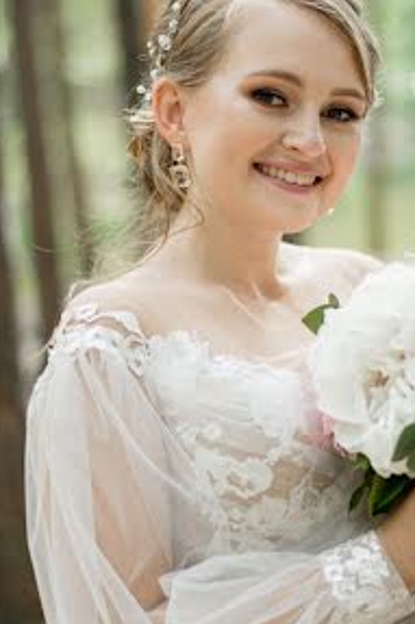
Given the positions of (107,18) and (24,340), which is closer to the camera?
(24,340)

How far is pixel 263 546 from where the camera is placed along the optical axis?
2.30 meters

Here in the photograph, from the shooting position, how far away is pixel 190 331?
2.35 m

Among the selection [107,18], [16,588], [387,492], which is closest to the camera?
[387,492]

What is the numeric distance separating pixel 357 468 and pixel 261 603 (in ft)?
0.93

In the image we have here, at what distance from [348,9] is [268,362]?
0.70 meters

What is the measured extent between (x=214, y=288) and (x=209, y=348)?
0.19 meters

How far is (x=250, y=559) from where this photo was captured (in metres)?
2.21

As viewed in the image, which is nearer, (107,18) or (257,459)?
(257,459)

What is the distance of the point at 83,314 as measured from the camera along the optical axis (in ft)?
7.52

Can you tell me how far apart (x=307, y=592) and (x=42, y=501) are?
50 centimetres

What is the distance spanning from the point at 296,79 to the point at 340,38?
0.44 feet

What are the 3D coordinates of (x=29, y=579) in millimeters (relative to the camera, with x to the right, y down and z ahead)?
(-839, 1262, 5987)

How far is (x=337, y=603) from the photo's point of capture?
2134mm

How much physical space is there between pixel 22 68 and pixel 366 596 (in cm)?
922

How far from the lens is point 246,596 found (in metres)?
2.15

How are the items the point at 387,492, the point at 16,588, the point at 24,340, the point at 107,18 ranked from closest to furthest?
the point at 387,492 → the point at 16,588 → the point at 24,340 → the point at 107,18

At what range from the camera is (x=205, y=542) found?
2.28 metres

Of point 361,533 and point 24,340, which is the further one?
point 24,340

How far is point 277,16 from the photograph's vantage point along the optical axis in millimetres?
2364

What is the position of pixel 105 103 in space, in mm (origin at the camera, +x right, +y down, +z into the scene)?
(-2443, -5008, 30249)

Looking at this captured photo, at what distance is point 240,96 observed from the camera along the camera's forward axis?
7.67ft

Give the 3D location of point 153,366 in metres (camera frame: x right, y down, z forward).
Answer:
(-0.10, 0.10, 2.28)
